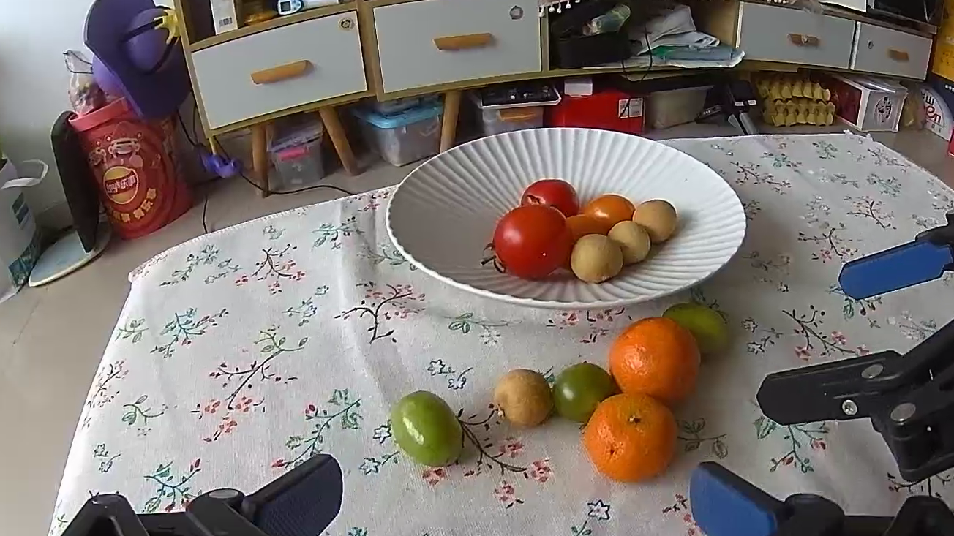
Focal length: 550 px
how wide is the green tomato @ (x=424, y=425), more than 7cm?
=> Nope.
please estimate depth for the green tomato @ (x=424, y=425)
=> About 21.6cm.
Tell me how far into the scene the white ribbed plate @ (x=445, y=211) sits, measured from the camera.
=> About 32.7cm.
